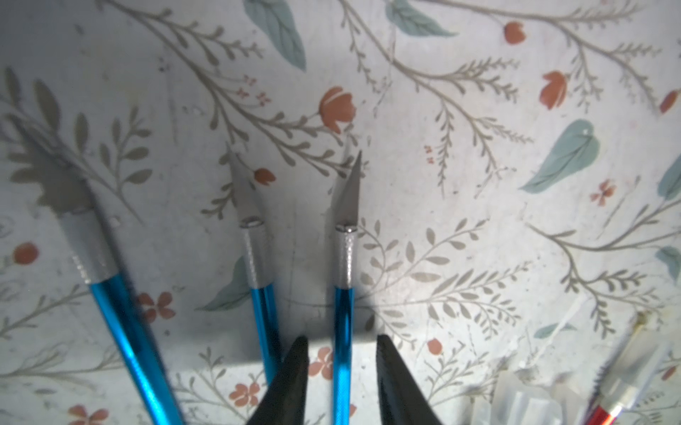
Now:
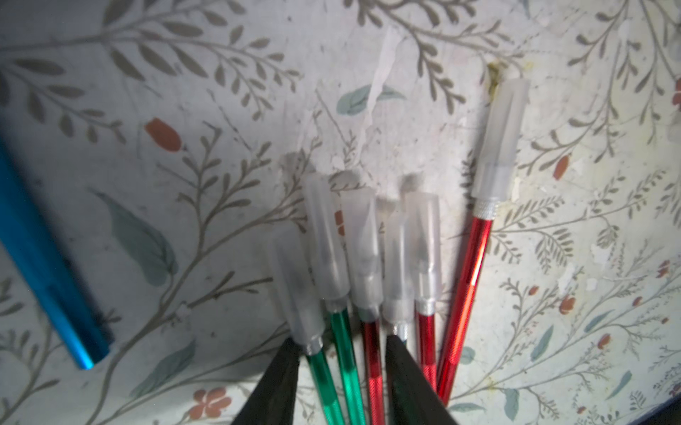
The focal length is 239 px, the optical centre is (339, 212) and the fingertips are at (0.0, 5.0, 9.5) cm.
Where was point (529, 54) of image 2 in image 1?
[668, 306]
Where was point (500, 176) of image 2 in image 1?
[630, 392]
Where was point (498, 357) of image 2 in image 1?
out of view
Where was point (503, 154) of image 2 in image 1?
[639, 379]
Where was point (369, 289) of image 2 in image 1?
out of view
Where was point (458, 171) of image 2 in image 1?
[595, 372]
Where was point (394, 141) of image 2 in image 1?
[561, 353]
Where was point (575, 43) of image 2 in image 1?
out of view
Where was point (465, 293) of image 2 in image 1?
out of view
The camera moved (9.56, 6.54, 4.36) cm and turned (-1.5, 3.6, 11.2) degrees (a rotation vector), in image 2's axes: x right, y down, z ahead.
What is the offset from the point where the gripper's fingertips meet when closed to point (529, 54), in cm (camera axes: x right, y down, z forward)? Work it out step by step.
Match in image 1: (668, 306)
Lens distortion: small, but non-square pixels can throw off triangulation
Depth by eye ~ 9.1 cm
Right of the camera ~ 7.2 cm
Down from the camera ~ -5.6 cm
From the fingertips = (right, down, depth) - fingertips = (7.2, -5.6, 9.1) - (0.0, 5.0, 9.5) = (7.2, -10.6, -0.4) cm
Between the fingers? no
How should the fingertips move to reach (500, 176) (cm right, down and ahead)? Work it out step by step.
Match in image 1: (630, 392)
Lens distortion: small, but non-square pixels can throw off triangulation
Depth by eye ~ 8.7 cm
Right of the camera = (x - centre x) * depth / focal length = (500 - 339) * 8.7 / 239 = 5.9 cm
Down from the camera = (y - centre y) * depth / focal length = (176 - 212) * 8.7 / 239 = -1.3 cm
From the fingertips = (right, down, depth) - fingertips = (5.9, -1.3, 8.7) - (0.0, 5.0, 9.5) = (5.9, -6.3, -0.8) cm
Between the fingers? no
